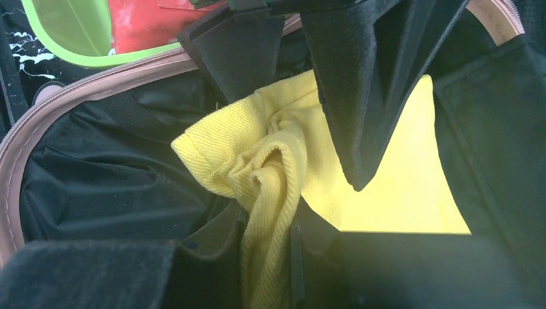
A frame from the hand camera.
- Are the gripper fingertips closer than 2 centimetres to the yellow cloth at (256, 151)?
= no
